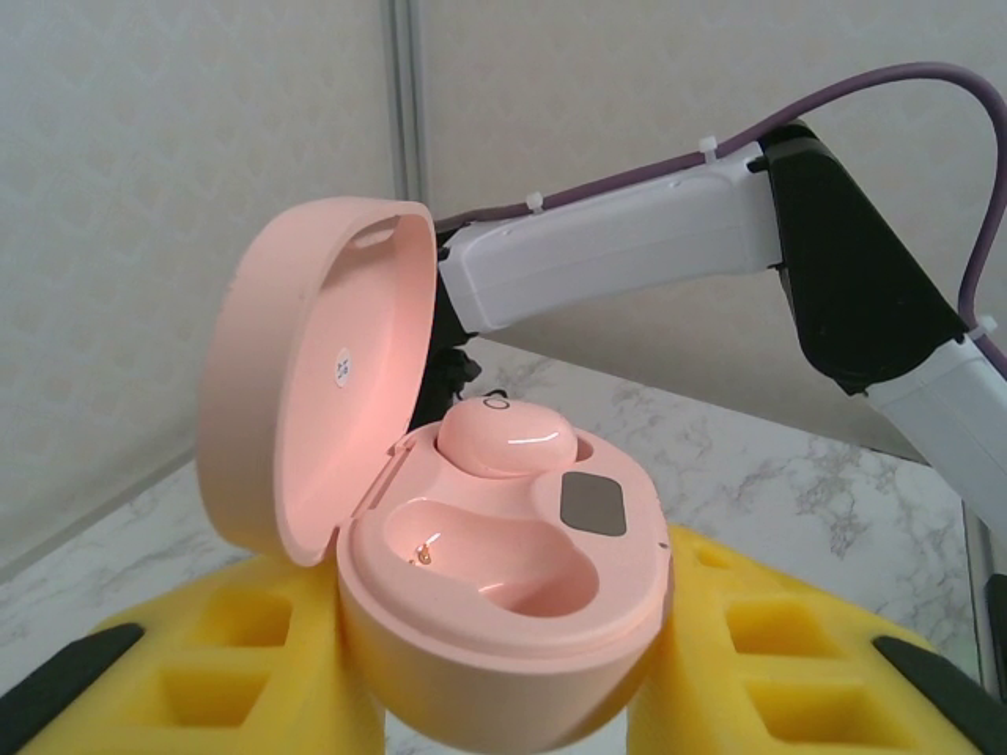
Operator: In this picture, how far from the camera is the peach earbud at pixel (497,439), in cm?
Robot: ~8.6 cm
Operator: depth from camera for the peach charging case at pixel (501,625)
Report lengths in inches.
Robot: ~2.3 in
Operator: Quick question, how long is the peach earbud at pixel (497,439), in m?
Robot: ~0.021 m
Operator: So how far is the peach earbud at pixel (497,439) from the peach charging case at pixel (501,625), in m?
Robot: ~0.032 m
